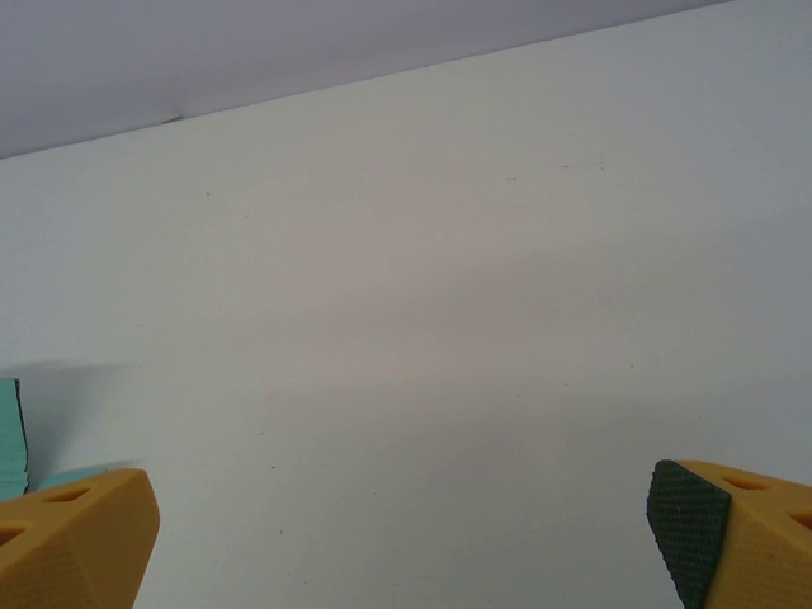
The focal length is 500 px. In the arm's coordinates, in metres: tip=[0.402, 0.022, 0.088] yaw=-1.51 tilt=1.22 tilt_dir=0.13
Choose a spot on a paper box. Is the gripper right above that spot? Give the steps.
Paper box: pixel (10, 439)
Where the gripper would land: (458, 591)
Gap right in the picture ≈ -0.189 m
Gap up in the picture ≈ 0.066 m
Picture right, in the arm's axes = (cos(yaw), sin(yaw)) = (cos(-1.51), sin(-1.51)) = (0.061, -0.998)
Picture up, in the arm's axes = (-sin(yaw), cos(yaw)) = (0.998, 0.061)
Move = gap right * picture right + gap up * picture up = -0.189 * (0.061, -0.998) + 0.066 * (0.998, 0.061) = (0.054, 0.193) m
Goal = tip + move = (0.402, 0.022) + (0.054, 0.193) = (0.456, 0.215) m
Length of the move = sqrt(0.054^2 + 0.193^2) = 0.200 m
Lined up (within 0.02 m)? 0.200 >= 0.02, so no
